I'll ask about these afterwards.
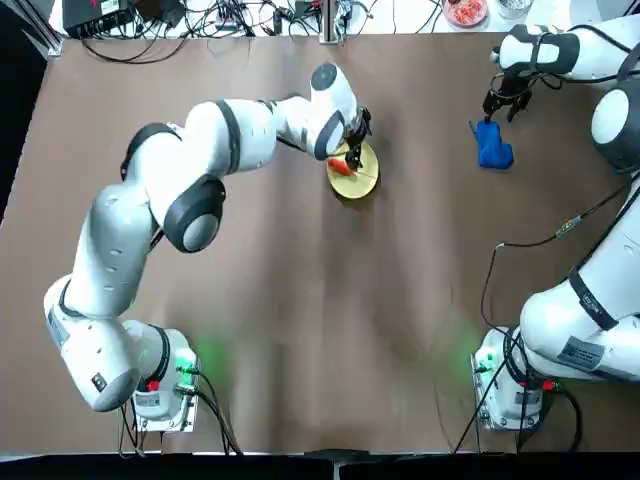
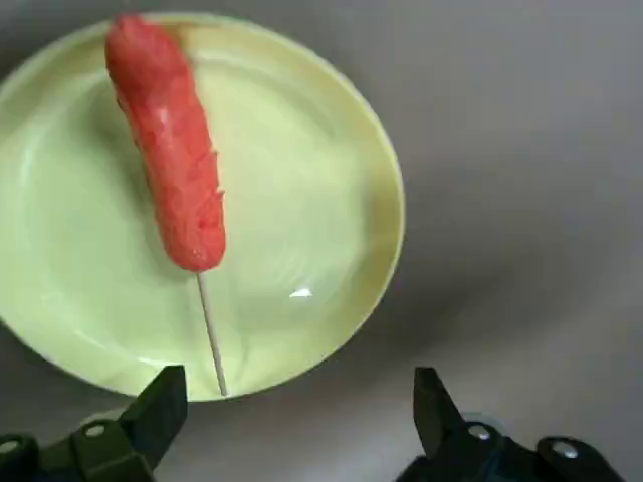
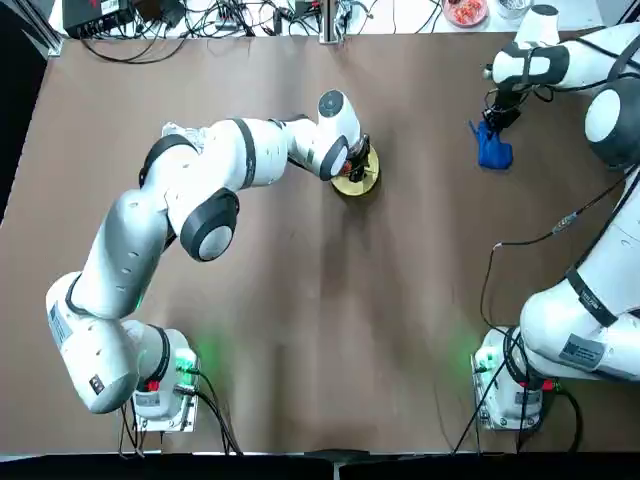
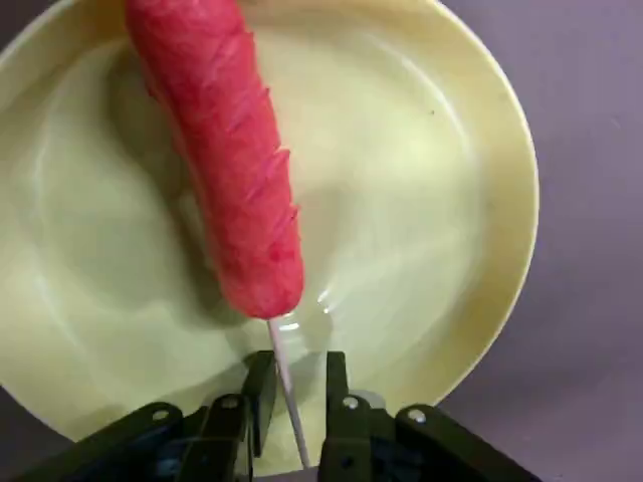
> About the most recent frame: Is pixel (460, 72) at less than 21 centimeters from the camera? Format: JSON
{"estimate": true}
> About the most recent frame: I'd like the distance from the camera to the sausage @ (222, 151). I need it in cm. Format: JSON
{"estimate_cm": 9.3}
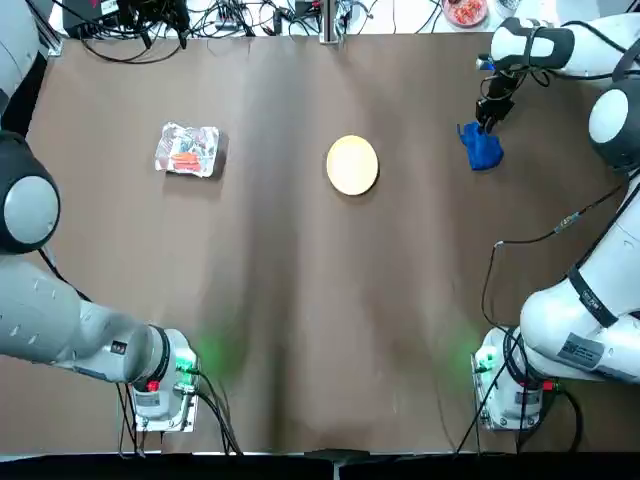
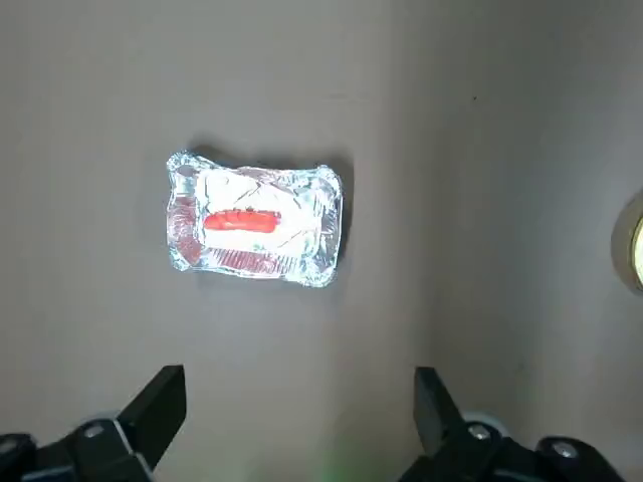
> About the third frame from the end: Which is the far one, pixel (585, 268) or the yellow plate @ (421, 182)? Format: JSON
{"estimate": "pixel (585, 268)"}
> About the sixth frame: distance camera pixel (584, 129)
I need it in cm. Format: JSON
{"estimate_cm": 49.4}
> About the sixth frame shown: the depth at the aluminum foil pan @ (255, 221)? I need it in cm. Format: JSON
{"estimate_cm": 52.4}
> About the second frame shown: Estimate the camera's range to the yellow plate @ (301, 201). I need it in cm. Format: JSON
{"estimate_cm": 18.4}
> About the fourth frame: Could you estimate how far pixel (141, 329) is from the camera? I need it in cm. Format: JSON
{"estimate_cm": 13.8}
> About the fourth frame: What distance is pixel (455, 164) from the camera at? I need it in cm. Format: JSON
{"estimate_cm": 13.3}
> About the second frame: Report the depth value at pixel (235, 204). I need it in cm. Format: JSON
{"estimate_cm": 17.7}
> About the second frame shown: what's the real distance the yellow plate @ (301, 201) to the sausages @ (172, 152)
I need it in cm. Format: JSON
{"estimate_cm": 6.4}
